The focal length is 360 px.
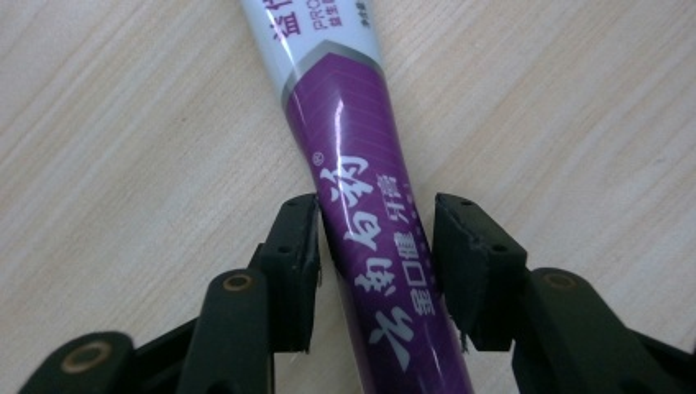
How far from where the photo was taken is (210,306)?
61 mm

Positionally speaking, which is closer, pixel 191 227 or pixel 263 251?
pixel 263 251

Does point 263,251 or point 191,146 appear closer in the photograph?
point 263,251

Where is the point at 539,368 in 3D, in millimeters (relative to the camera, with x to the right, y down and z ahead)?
(34, 30, 63)

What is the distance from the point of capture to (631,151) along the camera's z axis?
11.4 centimetres

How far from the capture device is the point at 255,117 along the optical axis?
12.2 cm

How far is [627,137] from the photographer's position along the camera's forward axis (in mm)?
114

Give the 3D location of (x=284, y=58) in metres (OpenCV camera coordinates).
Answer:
(-0.016, -0.034, 0.088)

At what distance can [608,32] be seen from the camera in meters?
0.116

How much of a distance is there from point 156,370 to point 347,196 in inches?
1.96

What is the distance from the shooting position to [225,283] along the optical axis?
67mm

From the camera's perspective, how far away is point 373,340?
3.13 inches

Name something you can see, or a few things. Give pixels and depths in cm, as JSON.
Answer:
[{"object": "purple toothpaste tube", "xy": [370, 220], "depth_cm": 8.1}]

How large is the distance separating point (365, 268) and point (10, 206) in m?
0.133

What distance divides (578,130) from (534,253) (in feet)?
0.140

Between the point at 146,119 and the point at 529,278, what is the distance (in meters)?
0.127

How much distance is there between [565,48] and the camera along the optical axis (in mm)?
117
